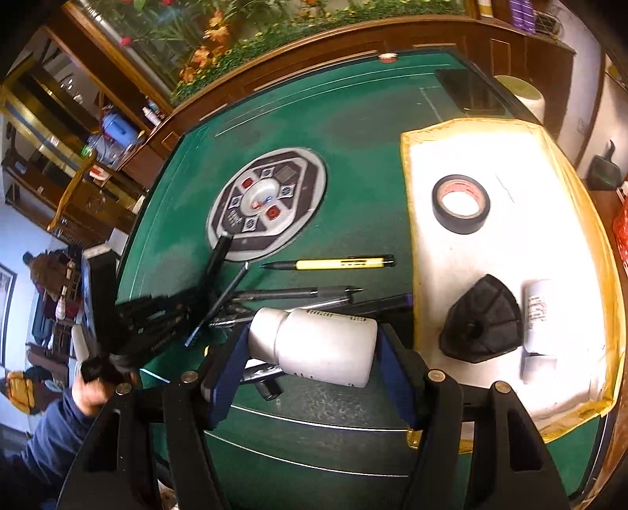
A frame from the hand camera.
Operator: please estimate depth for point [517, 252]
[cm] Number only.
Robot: 16.0
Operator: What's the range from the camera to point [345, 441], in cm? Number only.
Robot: 16.1
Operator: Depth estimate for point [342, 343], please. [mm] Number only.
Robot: 106
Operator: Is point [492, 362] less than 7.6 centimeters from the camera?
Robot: no
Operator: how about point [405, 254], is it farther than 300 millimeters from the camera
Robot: no
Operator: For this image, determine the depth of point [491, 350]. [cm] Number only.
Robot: 12.7
